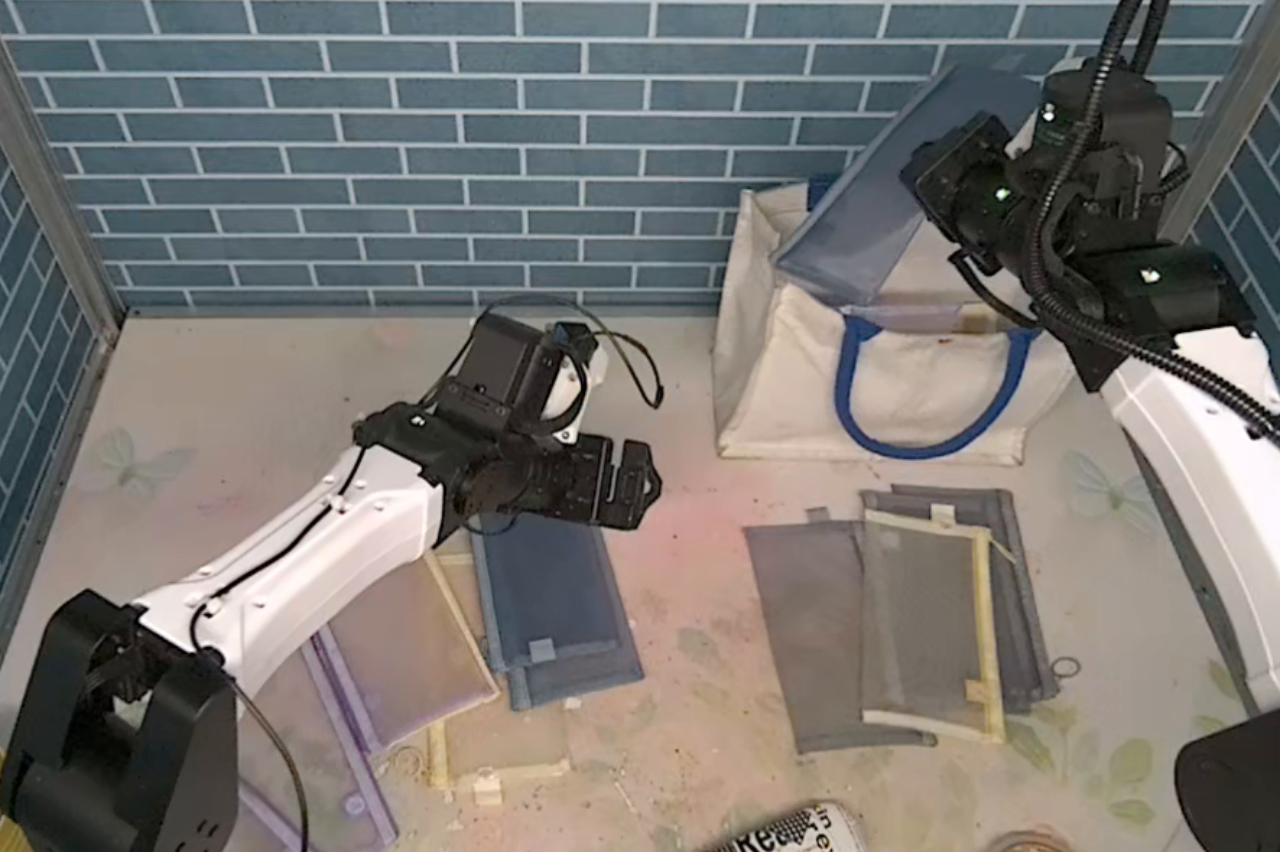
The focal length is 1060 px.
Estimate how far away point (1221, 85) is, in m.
1.040
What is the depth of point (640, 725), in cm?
92.0
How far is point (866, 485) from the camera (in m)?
1.086
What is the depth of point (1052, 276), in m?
0.573
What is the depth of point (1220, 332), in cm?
53.2
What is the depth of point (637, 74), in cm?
102.2
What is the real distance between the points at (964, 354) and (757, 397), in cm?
19.5
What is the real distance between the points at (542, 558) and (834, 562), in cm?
28.2
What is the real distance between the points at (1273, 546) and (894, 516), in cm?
56.2
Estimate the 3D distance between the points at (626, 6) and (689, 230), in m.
0.288
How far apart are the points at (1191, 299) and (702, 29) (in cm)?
57.1
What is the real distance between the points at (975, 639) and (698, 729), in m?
0.262
